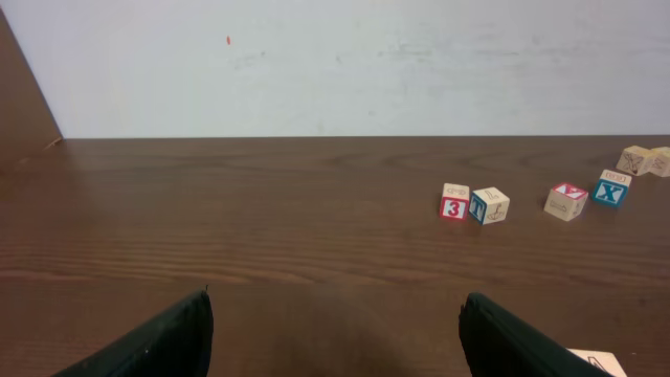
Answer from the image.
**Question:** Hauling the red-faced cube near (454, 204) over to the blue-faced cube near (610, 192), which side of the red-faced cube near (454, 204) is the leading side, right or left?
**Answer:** right

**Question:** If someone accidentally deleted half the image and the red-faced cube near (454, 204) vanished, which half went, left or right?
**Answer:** right

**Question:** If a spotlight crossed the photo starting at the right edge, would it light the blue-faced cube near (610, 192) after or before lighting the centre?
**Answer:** before

